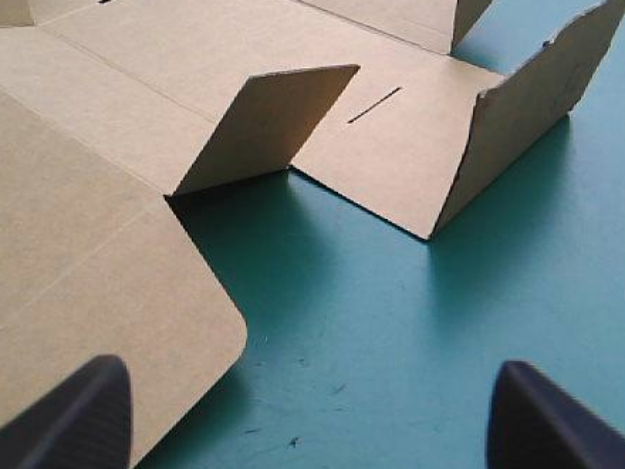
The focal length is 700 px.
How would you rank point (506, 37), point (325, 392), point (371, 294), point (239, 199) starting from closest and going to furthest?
point (325, 392), point (371, 294), point (239, 199), point (506, 37)

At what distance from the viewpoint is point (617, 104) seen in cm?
50.3

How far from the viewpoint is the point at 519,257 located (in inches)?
15.18

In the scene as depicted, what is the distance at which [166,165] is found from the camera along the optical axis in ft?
1.419

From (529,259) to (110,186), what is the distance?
229 millimetres

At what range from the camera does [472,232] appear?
400 millimetres

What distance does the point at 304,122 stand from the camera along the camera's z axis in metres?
0.394

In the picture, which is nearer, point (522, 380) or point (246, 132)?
point (522, 380)

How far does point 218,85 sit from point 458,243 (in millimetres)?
217

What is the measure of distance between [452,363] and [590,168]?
0.188 m

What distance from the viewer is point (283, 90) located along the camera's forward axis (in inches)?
13.44

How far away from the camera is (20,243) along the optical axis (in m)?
0.365

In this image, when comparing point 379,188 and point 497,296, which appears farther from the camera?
point 379,188

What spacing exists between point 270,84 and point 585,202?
21.2 cm

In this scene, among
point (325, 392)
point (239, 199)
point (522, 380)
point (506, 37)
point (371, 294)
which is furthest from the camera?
point (506, 37)

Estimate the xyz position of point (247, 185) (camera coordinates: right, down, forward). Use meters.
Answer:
(-0.039, -0.030, 0.424)

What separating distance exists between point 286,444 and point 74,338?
0.368 feet

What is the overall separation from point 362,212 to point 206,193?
3.68 inches

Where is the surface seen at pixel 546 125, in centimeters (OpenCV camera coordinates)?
(15.1, -7.0, 45.6)

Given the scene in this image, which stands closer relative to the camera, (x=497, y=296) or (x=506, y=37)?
(x=497, y=296)

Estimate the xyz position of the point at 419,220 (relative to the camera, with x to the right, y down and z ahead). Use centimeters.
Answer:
(6.2, -0.8, 40.4)

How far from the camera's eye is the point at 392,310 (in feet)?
1.162

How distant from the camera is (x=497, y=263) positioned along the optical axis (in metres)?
0.381
